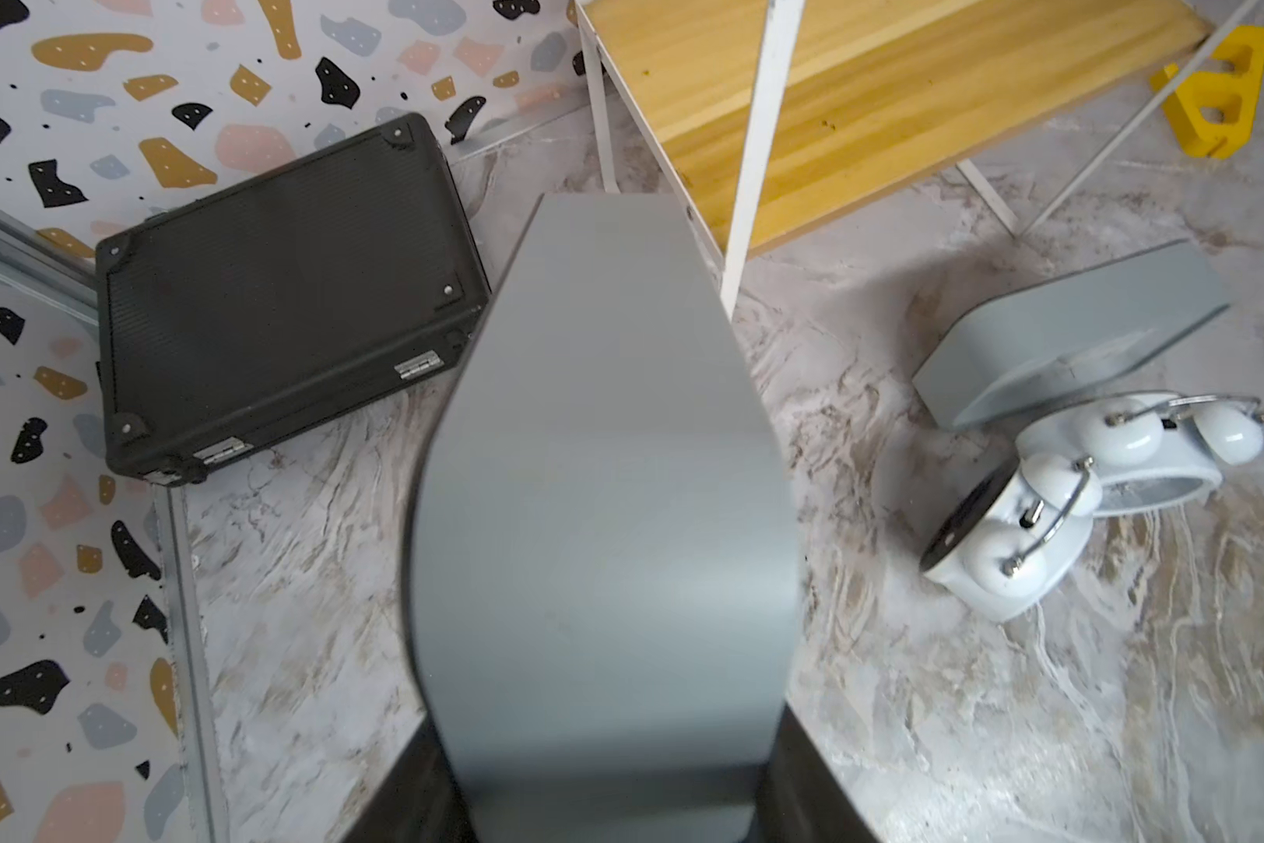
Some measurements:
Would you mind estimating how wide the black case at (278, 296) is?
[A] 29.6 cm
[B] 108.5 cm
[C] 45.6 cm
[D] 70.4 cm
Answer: A
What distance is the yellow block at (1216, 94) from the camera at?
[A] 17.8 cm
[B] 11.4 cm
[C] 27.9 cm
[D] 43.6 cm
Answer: D
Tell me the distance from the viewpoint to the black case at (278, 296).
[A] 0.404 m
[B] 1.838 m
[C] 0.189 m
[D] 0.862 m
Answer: A
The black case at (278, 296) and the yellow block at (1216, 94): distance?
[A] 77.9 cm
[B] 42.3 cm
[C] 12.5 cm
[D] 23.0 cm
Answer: A
